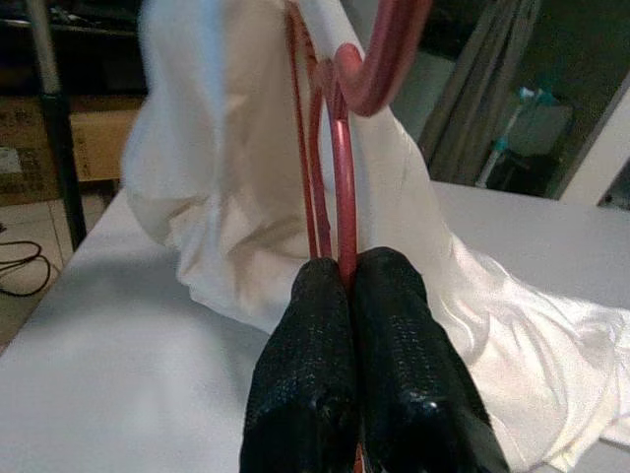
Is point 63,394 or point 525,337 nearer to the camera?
point 63,394

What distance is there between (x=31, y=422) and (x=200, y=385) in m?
0.084

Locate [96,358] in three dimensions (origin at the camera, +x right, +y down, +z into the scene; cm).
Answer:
(-13.2, 7.5, 24.5)

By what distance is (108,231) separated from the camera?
353 mm

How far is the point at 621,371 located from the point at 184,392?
329 mm

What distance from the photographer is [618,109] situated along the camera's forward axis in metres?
0.806

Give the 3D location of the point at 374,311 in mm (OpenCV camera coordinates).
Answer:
(11, 14, 72)

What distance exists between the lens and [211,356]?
0.255m

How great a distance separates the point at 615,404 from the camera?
0.930ft

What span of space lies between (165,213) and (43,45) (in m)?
0.424

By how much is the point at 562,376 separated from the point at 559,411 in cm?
2.6

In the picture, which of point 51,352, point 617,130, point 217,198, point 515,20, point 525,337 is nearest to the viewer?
point 217,198

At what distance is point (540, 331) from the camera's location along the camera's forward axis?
31.7 centimetres

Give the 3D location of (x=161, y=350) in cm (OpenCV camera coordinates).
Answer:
(-9.6, 7.3, 25.5)

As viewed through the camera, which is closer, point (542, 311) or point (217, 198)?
point (217, 198)

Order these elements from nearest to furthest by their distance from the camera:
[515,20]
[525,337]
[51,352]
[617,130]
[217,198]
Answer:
[217,198]
[51,352]
[525,337]
[617,130]
[515,20]

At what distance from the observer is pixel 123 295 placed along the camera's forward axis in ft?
0.955

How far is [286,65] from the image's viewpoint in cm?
14.4

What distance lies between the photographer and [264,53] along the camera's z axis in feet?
0.453

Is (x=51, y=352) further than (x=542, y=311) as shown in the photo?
No

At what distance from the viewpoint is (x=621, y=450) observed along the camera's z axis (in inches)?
10.49

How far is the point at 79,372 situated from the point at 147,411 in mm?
50

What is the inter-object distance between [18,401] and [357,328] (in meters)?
0.229
